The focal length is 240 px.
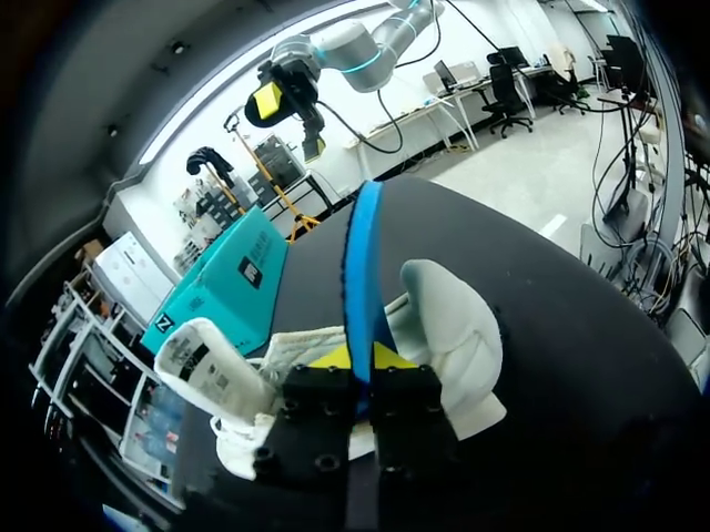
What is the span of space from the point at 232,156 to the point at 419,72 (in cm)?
280.7

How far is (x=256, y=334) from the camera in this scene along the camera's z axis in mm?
338

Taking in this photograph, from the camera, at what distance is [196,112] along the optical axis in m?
2.139

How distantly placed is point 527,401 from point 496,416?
0.026 m

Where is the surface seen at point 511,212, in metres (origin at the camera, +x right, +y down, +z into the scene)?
(1.042, -0.334, 1.342)

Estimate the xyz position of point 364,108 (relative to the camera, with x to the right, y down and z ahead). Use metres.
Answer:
(0.050, -1.927, 2.499)

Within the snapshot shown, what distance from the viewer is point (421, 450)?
5.0 cm

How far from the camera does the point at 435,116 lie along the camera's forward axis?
8.805 feet

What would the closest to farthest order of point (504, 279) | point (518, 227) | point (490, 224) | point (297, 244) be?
point (504, 279) → point (518, 227) → point (490, 224) → point (297, 244)

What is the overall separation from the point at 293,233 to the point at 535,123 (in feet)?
11.784

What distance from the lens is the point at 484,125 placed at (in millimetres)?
2683

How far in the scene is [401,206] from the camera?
46.4 cm

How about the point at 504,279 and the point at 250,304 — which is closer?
the point at 504,279

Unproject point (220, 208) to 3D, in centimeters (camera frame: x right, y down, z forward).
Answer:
(-174.9, -64.7, 249.2)

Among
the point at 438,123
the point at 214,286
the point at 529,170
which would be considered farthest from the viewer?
the point at 438,123

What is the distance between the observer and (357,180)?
298.9 cm

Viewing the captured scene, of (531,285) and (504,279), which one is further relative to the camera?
(504,279)

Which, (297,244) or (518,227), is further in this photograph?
(297,244)

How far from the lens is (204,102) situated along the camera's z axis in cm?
209.5

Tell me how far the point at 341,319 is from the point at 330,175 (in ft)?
9.426

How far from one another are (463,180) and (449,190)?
1.928 metres

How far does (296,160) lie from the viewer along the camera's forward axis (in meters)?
2.473

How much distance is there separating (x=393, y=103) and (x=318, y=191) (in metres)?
1.557
